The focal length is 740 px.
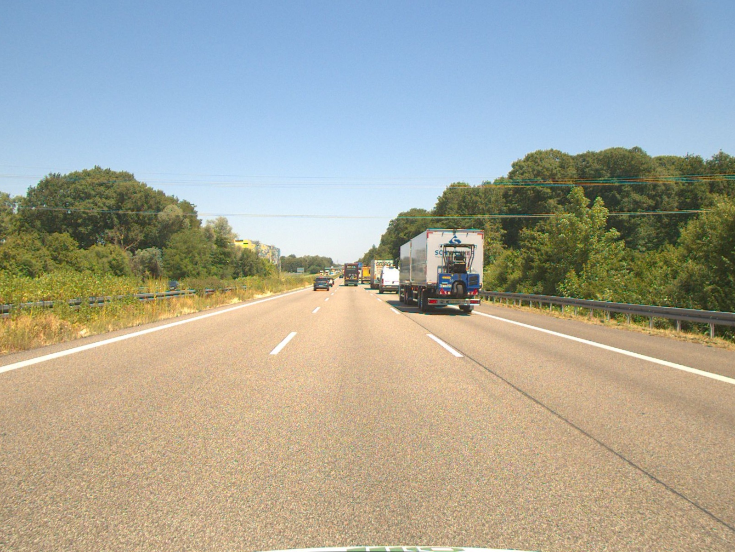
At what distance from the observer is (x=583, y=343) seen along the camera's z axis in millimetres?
17885

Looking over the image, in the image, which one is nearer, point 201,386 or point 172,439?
point 172,439

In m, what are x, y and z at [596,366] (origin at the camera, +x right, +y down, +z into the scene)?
(4.04, 1.52, 13.08)

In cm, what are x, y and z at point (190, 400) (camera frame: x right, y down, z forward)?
(-220, 147, 925)

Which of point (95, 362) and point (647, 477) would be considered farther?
point (95, 362)

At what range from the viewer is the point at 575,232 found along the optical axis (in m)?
41.8

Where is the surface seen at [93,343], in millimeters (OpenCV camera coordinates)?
(-5980, 1407, 16187)

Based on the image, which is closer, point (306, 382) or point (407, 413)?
point (407, 413)

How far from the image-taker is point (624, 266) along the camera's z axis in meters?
37.3

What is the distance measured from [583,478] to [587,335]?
1533 cm

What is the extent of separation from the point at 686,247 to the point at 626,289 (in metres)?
4.59

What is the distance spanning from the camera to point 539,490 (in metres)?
5.39

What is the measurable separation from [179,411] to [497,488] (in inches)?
167

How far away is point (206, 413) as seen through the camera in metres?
8.30

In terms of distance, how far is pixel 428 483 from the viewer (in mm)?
5488

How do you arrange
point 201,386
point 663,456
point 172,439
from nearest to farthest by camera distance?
point 663,456
point 172,439
point 201,386

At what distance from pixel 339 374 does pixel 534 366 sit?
3.65 m

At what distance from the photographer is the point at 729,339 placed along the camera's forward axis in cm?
2004

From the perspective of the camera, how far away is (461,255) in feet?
101

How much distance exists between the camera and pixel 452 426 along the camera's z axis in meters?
7.78

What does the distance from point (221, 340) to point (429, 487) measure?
41.9 feet

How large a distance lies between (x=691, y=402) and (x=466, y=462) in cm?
469

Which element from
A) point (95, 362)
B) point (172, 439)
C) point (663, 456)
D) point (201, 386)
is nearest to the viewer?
point (663, 456)
